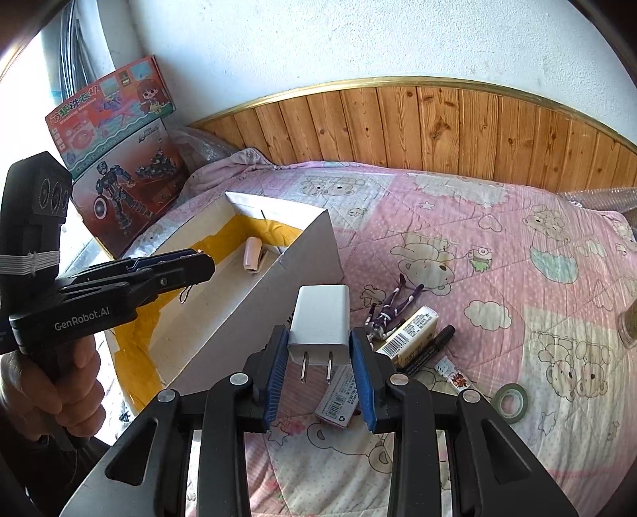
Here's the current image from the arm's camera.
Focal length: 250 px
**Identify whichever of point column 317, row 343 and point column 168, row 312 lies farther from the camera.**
Point column 168, row 312.

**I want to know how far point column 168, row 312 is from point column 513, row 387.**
50.4 cm.

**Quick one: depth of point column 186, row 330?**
34.7 cm.

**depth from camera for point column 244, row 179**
71.0 cm.

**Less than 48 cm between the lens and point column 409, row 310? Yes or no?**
Yes.

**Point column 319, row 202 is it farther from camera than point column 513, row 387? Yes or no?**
Yes.

